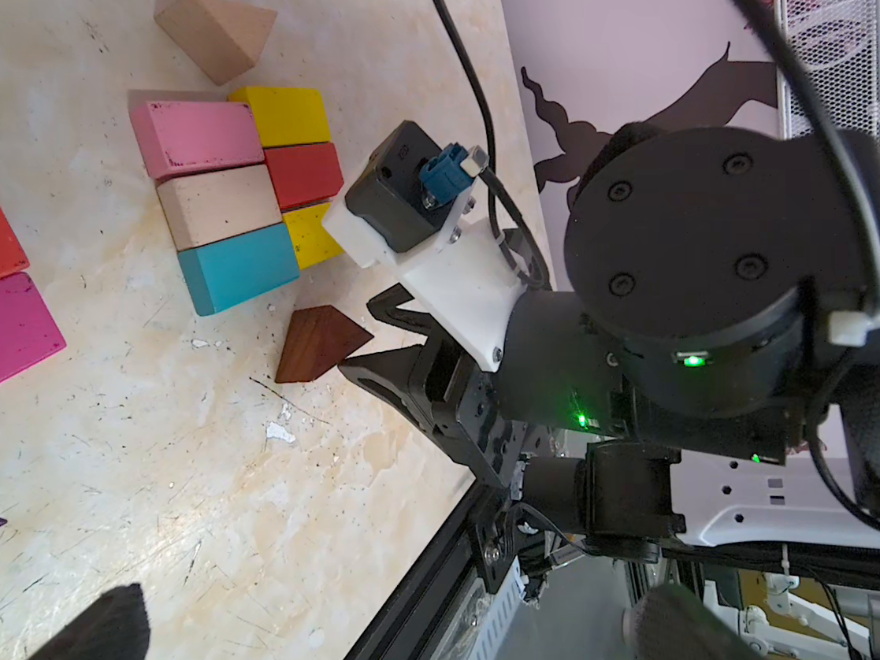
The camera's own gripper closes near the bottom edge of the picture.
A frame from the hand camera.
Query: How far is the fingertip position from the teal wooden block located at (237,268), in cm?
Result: I'd put it at 19.2cm.
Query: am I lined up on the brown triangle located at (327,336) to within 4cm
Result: no
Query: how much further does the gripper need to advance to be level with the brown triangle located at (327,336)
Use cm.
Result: Looks like 19.5cm.
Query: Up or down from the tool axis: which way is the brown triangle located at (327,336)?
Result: Shift down.
